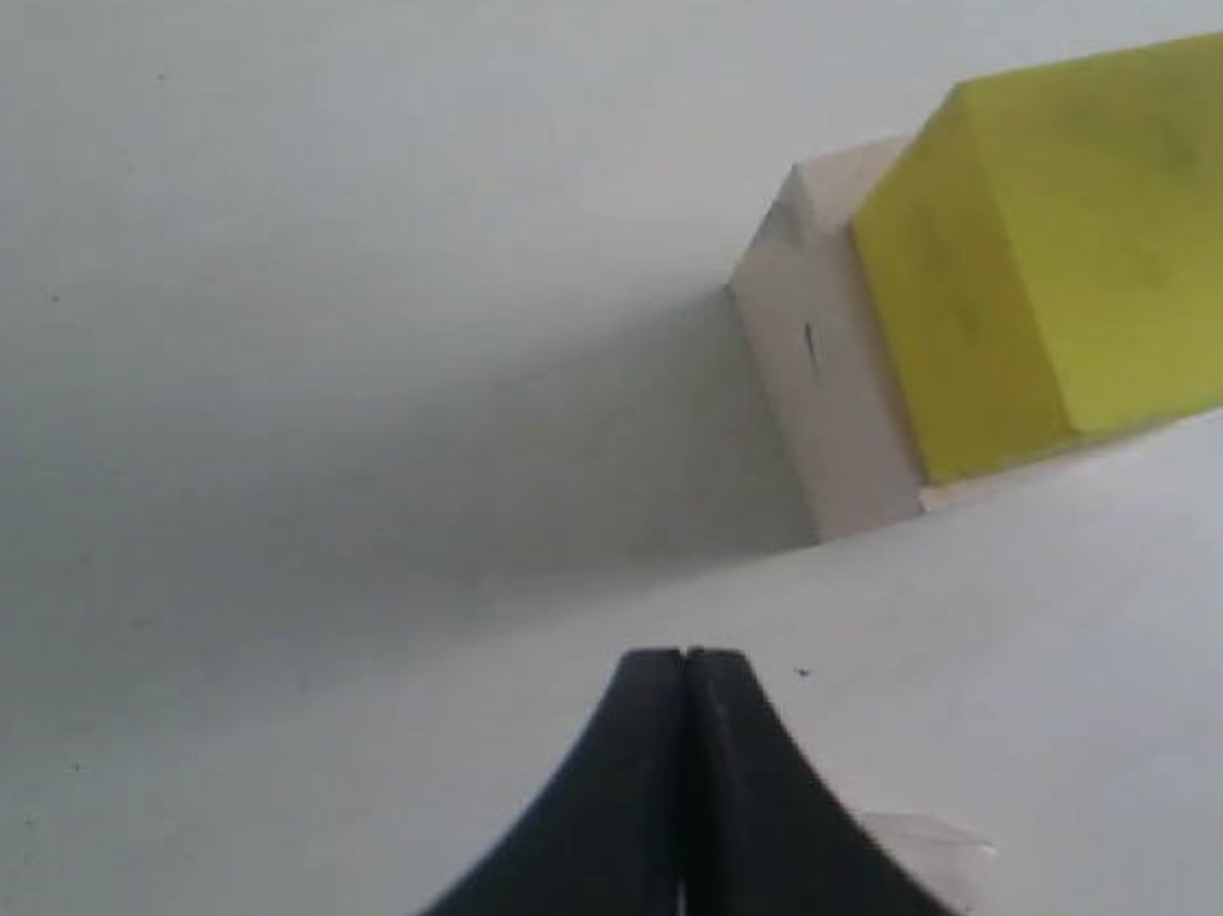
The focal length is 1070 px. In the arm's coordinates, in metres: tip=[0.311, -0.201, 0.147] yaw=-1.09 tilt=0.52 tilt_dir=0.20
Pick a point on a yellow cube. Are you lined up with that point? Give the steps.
Yellow cube: pixel (1106, 247)
Where the gripper would land: (586, 652)
Error right in the picture ~ 0.073 m
Error up in the picture ~ 0.070 m
Picture right, in the arm's axes = (cos(yaw), sin(yaw)) = (cos(-1.09), sin(-1.09)) = (0.462, -0.887)
Picture up, in the arm's axes = (-sin(yaw), cos(yaw)) = (0.887, 0.462)
Move = error right * picture right + error up * picture up = 0.073 * (0.462, -0.887) + 0.070 * (0.887, 0.462) = (0.096, -0.032) m
Target = tip + move = (0.311, -0.201) + (0.096, -0.032) = (0.407, -0.233) m
Distance to move = sqrt(0.096**2 + (-0.032)**2) = 0.101 m
Lined up (within 0.02 m)? 0.101 >= 0.02, so no
